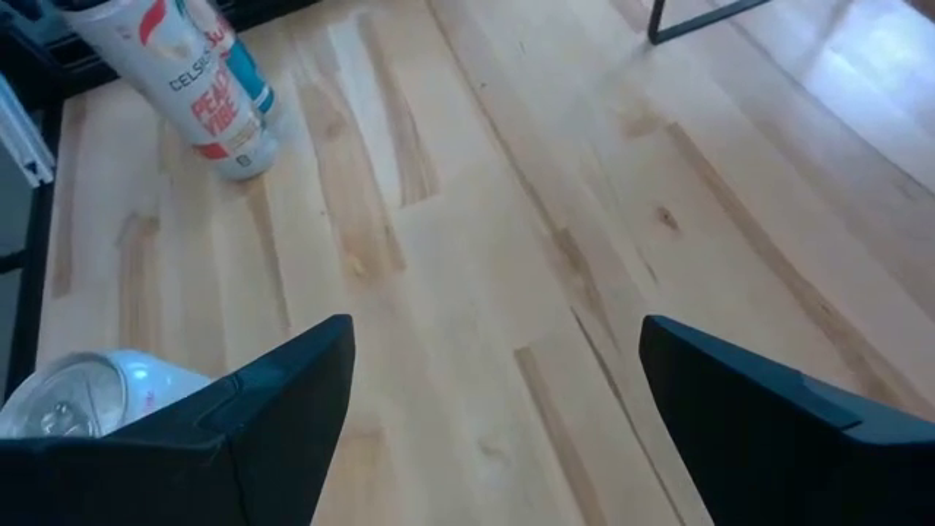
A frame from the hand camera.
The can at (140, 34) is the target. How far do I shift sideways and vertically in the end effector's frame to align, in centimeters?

20 centimeters left and 8 centimeters up.

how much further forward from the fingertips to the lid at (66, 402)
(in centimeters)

6 centimeters.

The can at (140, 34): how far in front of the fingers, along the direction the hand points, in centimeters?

21 centimeters.

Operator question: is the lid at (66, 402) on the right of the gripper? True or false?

False.

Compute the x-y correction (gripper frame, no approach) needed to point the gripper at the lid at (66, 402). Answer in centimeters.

17 centimeters left and 6 centimeters down.

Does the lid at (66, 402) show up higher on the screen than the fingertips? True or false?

False.

